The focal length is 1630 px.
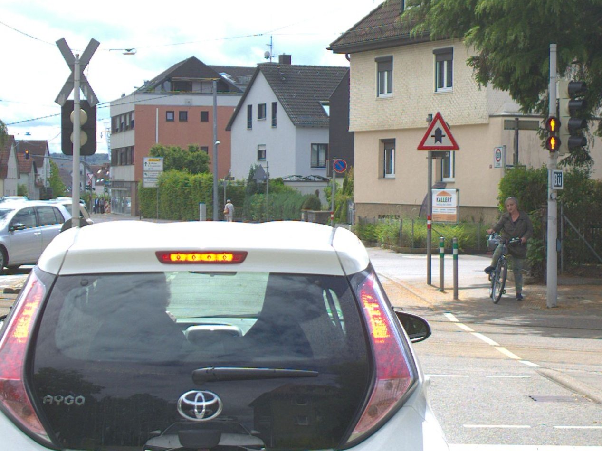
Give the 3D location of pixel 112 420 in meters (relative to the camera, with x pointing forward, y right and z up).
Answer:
(4.96, -0.57, -0.59)

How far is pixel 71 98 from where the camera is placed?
1166 inches

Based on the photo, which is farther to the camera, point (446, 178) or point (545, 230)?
point (446, 178)

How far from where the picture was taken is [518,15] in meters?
27.6

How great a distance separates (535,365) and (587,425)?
534 centimetres

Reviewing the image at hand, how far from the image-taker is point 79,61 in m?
29.6

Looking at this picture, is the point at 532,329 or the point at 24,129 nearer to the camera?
the point at 532,329

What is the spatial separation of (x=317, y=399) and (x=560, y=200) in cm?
2548

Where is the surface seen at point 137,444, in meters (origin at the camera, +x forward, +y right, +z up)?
(4.90, -0.49, -0.66)

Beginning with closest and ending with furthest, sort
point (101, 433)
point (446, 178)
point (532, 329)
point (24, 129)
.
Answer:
point (101, 433)
point (532, 329)
point (446, 178)
point (24, 129)

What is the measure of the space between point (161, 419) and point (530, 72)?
71.1 feet

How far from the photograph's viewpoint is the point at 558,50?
26.4m

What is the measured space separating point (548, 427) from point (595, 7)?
48.9ft

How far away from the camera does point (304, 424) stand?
4991mm

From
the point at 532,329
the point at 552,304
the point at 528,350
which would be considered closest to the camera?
the point at 528,350

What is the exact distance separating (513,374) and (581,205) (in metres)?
12.6

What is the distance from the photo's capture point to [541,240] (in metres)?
26.1

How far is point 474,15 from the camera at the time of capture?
26736mm

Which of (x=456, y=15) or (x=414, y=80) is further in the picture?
(x=414, y=80)

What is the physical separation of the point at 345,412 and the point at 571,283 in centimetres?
2400

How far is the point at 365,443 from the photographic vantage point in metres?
4.99

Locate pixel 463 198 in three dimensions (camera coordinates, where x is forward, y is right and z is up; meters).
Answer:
(50.27, 5.00, 0.84)

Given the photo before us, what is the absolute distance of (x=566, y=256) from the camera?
25.0 m
